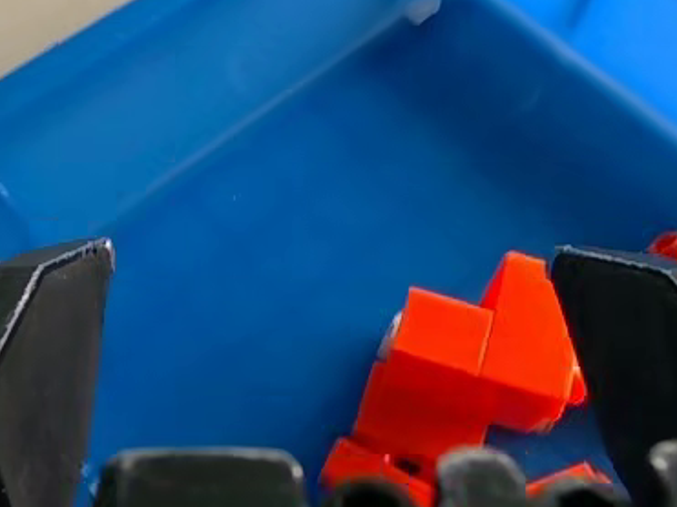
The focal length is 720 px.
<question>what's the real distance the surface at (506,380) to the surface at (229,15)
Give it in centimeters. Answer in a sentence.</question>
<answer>They're about 11.3 centimetres apart.</answer>
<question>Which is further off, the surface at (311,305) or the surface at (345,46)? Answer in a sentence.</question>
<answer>I'd go with the surface at (345,46).</answer>
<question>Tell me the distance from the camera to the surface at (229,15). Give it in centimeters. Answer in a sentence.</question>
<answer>It's about 18.5 centimetres away.</answer>
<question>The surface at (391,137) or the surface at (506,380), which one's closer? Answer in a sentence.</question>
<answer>The surface at (506,380) is nearer the lens.</answer>
